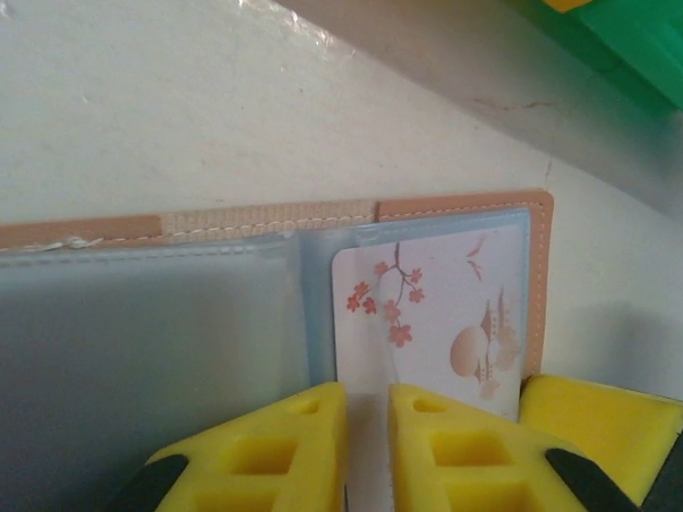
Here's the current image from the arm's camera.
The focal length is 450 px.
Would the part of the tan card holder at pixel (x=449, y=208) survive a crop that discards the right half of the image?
No
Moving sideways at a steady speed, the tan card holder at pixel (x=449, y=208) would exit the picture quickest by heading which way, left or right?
Right
